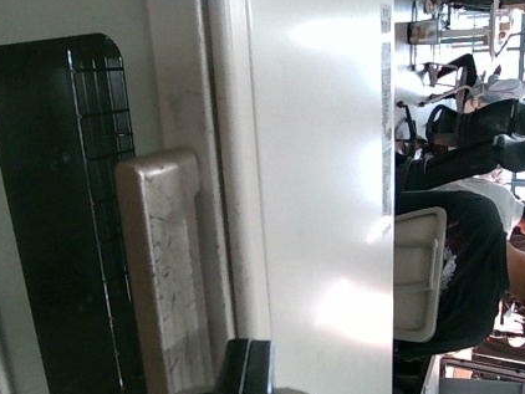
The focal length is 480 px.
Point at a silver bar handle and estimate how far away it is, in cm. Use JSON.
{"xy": [163, 270], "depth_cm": 15.4}
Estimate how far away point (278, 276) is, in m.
0.186
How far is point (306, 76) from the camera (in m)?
0.197
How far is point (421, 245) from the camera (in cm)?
153.0
